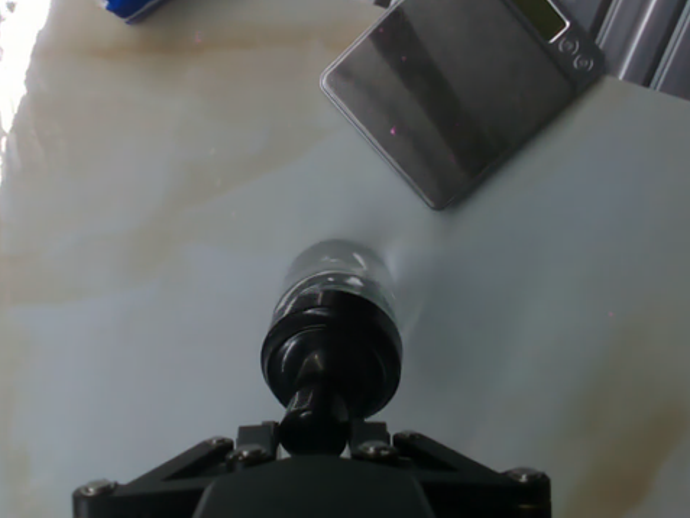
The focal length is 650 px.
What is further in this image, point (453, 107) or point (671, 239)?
point (671, 239)

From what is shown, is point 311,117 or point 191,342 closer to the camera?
point 311,117

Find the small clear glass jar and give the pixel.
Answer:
[337,271]

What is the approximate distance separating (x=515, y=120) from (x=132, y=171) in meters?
0.226

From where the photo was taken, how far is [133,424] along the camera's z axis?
1.385 feet

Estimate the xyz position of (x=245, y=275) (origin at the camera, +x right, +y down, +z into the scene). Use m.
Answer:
(-0.062, 0.010, 0.402)

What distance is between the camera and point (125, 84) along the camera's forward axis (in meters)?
0.380

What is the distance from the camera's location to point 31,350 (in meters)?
0.414

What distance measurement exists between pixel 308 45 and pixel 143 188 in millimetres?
130

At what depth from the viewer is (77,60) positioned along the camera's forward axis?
378mm

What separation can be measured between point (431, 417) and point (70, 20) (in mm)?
323

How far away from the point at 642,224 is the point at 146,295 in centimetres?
30.3

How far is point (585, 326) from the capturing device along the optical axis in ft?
1.330

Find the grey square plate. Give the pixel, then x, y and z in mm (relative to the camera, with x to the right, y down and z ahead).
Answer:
[457, 93], at (63, -92, 365)

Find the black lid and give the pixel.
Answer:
[331, 350]

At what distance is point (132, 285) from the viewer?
404 mm

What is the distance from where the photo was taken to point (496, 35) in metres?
0.359

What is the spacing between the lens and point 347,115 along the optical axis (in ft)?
1.211

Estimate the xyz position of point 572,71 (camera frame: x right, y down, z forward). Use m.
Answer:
(0.124, -0.103, 0.363)

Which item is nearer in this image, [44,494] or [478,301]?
[478,301]
